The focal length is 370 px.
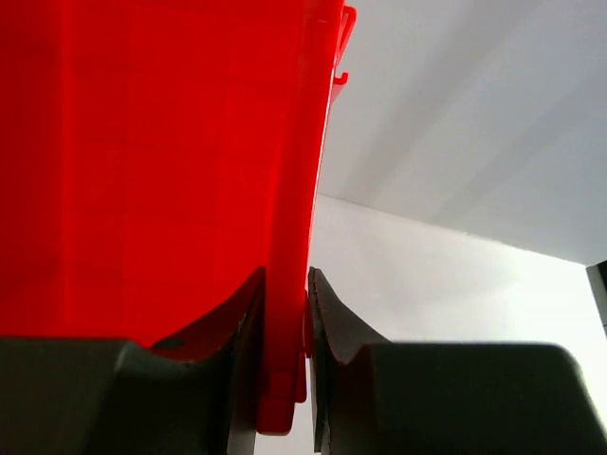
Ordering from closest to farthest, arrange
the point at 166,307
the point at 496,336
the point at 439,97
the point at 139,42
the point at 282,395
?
1. the point at 282,395
2. the point at 139,42
3. the point at 166,307
4. the point at 439,97
5. the point at 496,336

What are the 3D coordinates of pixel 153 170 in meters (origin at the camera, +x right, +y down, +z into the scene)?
(-0.071, -0.030, 0.176)

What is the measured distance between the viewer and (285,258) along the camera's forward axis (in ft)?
0.334

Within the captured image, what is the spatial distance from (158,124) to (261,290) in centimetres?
10.5

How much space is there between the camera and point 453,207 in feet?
2.324

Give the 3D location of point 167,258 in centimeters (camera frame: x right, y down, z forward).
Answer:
(-6.6, 1.2, 18.0)

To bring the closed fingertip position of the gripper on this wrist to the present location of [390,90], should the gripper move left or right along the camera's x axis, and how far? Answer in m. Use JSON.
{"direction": "right", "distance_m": 0.124}

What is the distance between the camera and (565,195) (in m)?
0.640

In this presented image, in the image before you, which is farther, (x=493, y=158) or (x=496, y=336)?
(x=496, y=336)

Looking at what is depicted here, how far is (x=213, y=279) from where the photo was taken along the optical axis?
0.190 metres

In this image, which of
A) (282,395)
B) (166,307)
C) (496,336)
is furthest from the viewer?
(496,336)

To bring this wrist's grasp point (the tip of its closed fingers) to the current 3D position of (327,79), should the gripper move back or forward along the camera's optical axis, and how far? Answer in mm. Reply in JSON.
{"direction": "back", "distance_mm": 53}

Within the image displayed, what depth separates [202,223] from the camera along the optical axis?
0.183m

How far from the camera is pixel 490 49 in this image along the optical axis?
0.438m

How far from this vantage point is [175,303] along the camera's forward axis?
0.185 m

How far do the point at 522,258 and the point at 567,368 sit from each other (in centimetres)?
88.0

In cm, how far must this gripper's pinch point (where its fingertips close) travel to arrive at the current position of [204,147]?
7.7

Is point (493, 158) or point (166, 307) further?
point (493, 158)

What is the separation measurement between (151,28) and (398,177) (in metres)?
0.547

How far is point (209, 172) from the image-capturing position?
18.2cm

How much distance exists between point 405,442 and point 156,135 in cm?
17.5

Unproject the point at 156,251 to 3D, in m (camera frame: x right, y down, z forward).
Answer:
(-0.071, 0.009, 0.179)

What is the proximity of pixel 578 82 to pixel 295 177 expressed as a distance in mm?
530

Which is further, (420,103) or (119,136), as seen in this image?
(420,103)

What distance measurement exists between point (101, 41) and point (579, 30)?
486 mm

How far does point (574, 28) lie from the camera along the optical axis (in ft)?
1.336

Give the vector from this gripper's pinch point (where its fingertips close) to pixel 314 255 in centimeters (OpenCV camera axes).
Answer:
(2.5, 2.3, 50.9)
